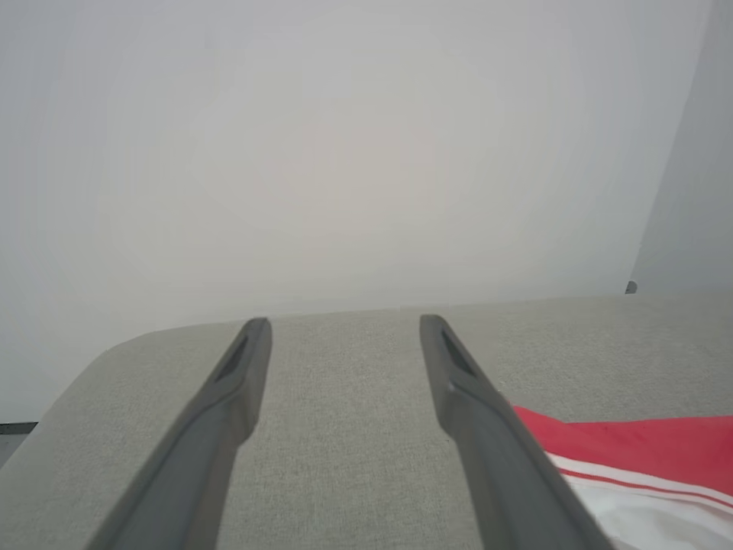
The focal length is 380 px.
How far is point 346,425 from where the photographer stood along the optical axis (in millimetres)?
312

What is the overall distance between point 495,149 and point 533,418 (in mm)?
469

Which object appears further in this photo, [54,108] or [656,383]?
[54,108]

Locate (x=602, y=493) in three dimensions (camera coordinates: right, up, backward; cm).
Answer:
(15.2, -14.1, -24.6)

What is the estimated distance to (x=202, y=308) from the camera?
0.683m

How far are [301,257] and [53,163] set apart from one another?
407 mm

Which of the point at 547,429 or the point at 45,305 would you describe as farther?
the point at 45,305

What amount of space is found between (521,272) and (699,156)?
36.5 centimetres

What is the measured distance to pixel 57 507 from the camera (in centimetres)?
26.1

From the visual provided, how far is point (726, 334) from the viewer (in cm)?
37.4

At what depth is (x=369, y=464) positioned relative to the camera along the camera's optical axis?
280 millimetres

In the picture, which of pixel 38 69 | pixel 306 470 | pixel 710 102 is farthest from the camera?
pixel 710 102

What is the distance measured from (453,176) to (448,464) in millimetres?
484

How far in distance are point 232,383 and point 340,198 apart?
57.1 cm

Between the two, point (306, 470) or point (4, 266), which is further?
point (4, 266)

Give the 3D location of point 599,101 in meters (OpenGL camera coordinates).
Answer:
(0.384, 0.285, -0.615)

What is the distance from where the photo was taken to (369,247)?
0.678 metres

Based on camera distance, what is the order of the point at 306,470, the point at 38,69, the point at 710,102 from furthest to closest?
the point at 710,102, the point at 38,69, the point at 306,470

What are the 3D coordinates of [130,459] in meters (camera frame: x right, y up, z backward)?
(-0.191, -0.150, -0.294)

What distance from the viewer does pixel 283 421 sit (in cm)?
32.1

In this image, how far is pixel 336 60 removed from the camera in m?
0.523

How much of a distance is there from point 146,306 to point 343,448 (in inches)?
21.22

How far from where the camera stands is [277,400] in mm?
343
